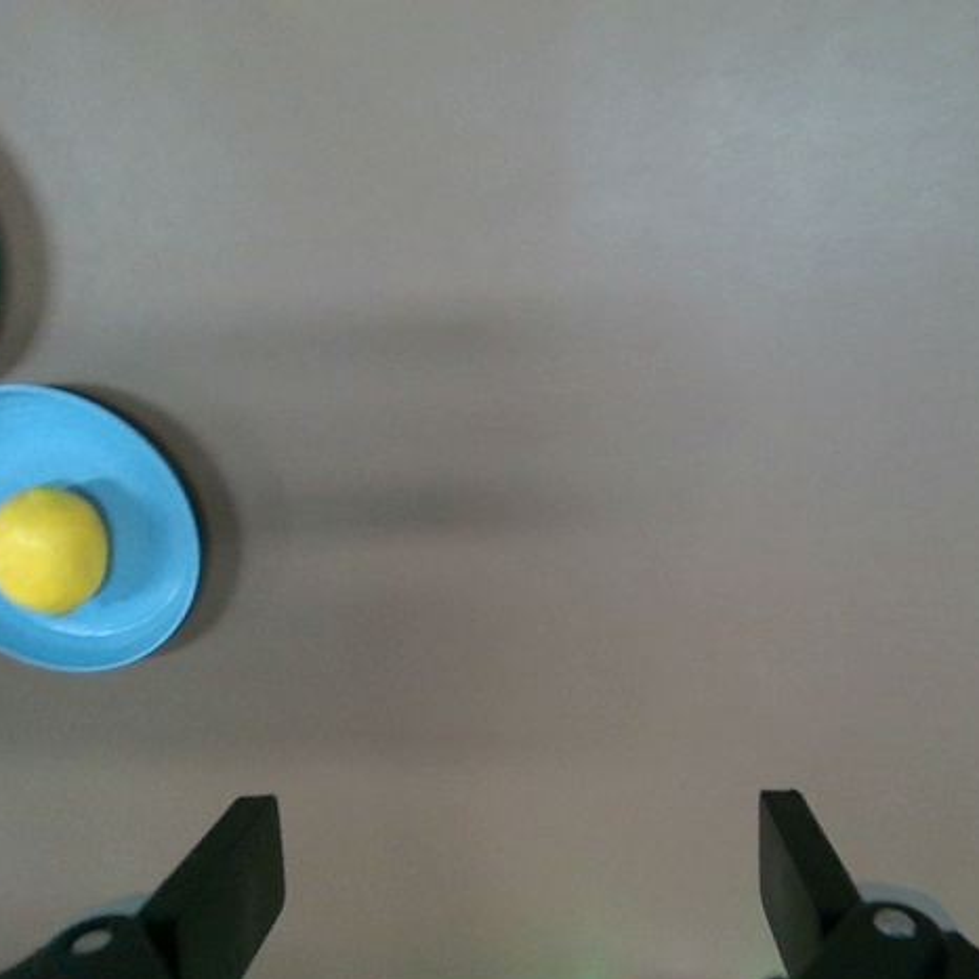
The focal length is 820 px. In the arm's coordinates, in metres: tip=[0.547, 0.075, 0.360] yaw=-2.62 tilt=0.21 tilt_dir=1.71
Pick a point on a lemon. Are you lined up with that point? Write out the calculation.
Lemon: at (47, 540)
Going straight down, the gripper lands at: (599, 427)
Gap right in the image ≈ -0.330 m
Gap up in the image ≈ -0.058 m
Image right, in the arm's axes = (cos(yaw), sin(yaw)) = (cos(-2.62), sin(-2.62)) = (-0.867, -0.498)
Image up, in the arm's axes = (-sin(yaw), cos(yaw)) = (0.498, -0.867)
Move = gap right * image right + gap up * image up = -0.330 * (-0.867, -0.498) + (-0.058) * (0.498, -0.867) = (0.257, 0.215) m
Target = tip + move = (0.547, 0.075) + (0.257, 0.215) = (0.804, 0.290) m
Distance to move = sqrt(0.257^2 + 0.215^2) = 0.335 m
Lined up (within 0.02 m)? 0.335 >= 0.02, so no
